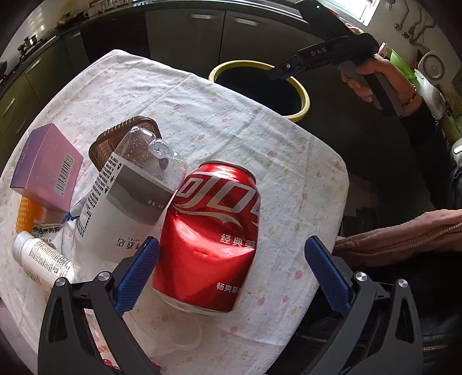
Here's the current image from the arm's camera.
The width of the dented red can is 72 mm.
Along the camera's viewing axis, the counter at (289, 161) is 221 mm out.
The distance from the dented red can at (211, 236) to the counter is 151 mm.
